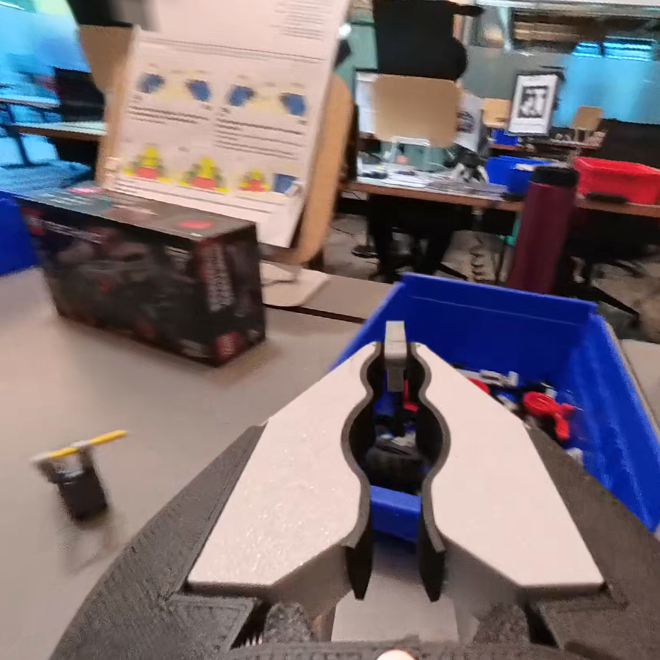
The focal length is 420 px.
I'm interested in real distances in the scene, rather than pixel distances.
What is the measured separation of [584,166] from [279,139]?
1.49 meters

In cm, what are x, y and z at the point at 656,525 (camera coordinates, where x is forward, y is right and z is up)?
(19.1, 17.7, -10.6)

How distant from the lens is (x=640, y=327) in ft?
7.41

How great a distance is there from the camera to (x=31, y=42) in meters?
5.79

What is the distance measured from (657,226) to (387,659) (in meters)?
1.98

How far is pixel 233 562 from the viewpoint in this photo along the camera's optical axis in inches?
2.56

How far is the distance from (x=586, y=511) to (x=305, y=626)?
5.1 cm

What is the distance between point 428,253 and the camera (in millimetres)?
2330

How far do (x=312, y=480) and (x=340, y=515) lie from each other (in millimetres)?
10

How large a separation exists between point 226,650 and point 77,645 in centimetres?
2.0

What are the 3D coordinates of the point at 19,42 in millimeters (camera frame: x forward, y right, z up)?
(5777, -3314, 3071)

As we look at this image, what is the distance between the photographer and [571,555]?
0.189ft

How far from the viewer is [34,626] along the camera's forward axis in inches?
9.59

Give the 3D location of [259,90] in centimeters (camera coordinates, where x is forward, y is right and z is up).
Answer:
(59.1, -7.7, 28.8)

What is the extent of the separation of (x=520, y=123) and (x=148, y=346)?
2530 mm

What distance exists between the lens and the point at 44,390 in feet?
1.50

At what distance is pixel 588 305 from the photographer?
1.361ft

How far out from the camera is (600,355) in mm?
349
